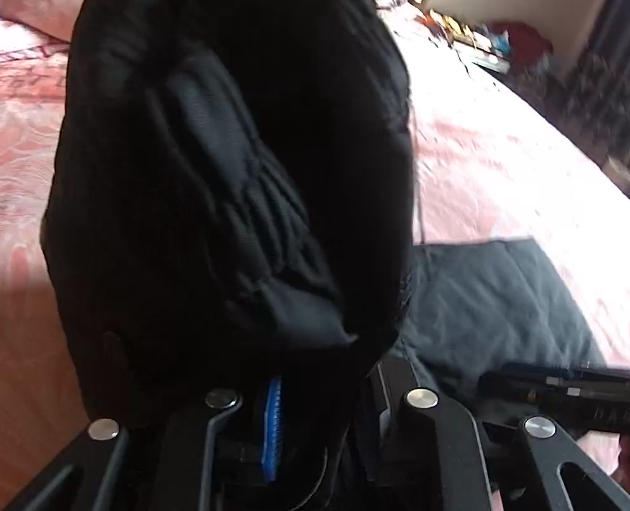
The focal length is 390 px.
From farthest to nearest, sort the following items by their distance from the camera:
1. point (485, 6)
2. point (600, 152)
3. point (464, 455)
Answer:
point (600, 152)
point (485, 6)
point (464, 455)

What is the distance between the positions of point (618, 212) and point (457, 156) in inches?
19.14

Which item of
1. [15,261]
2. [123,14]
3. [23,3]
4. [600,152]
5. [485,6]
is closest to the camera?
[123,14]

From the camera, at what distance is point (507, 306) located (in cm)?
32.1

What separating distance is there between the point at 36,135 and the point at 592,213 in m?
0.92

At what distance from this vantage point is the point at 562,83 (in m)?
2.34

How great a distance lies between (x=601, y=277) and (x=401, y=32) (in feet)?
3.83

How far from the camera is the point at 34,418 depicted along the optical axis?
7.11 inches

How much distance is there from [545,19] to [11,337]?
3013mm

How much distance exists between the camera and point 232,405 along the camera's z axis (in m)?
0.08

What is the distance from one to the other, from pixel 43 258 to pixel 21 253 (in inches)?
0.87

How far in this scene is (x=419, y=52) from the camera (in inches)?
42.10

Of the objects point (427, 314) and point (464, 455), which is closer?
point (464, 455)

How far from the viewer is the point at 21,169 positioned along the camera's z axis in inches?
12.12

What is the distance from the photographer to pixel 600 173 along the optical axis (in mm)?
856

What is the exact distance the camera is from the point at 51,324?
22.6 cm

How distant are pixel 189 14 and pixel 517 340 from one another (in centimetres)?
33.2

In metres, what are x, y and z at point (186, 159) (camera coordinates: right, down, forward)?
(-0.028, -0.021, 0.079)

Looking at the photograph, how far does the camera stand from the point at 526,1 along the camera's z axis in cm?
183.2

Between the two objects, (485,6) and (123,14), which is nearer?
(123,14)

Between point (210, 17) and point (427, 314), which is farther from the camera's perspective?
point (427, 314)

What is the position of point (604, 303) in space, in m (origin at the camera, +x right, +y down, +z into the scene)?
(0.400, 0.076, 0.427)

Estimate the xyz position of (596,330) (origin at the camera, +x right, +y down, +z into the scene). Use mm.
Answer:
(347, 100, 383)
